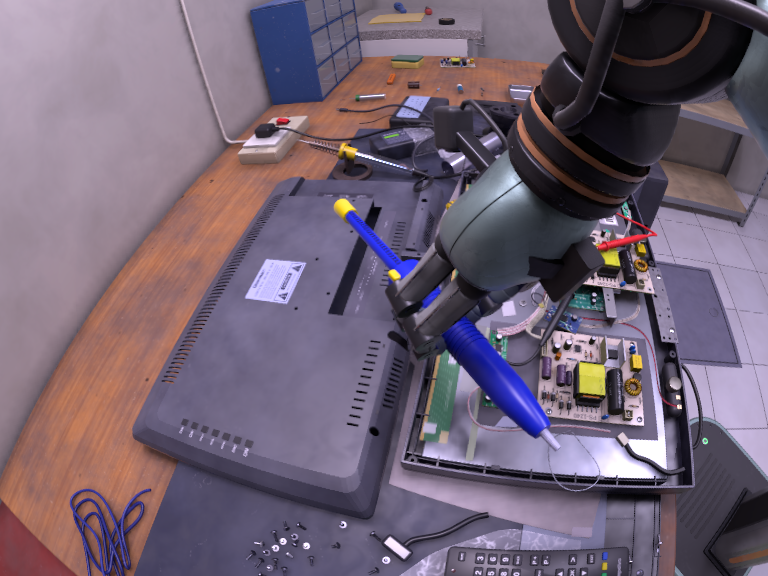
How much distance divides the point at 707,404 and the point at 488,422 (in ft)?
4.308

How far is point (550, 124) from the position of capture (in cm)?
12.3

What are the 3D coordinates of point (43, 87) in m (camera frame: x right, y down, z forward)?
(-0.515, -0.303, 0.377)

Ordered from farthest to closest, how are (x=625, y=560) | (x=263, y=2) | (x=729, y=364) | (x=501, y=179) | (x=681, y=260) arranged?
(x=681, y=260) → (x=729, y=364) → (x=263, y=2) → (x=625, y=560) → (x=501, y=179)

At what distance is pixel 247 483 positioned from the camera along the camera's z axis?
1.061ft

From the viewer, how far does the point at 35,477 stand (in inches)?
13.68

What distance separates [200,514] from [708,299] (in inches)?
75.43

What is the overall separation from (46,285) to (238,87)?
26.65 inches

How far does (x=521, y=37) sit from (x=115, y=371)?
2.161m

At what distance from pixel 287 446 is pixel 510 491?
8.09 inches

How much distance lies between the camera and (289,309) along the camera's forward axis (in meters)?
0.432

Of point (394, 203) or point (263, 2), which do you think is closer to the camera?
point (394, 203)

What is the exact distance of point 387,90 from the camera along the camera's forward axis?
3.289 feet

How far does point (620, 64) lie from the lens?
0.285 ft

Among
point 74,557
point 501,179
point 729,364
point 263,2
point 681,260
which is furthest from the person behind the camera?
point 681,260

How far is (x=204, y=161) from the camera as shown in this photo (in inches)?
31.85

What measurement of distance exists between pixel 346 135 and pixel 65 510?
2.832 feet

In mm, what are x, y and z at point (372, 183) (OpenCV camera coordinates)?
(-18, -165, 604)

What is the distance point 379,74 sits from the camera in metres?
1.113

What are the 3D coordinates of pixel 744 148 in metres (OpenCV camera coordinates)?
(2.253, -0.872, 1.599)

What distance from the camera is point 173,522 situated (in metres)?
0.307

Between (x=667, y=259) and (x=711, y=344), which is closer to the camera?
(x=711, y=344)

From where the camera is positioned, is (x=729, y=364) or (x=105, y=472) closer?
(x=105, y=472)
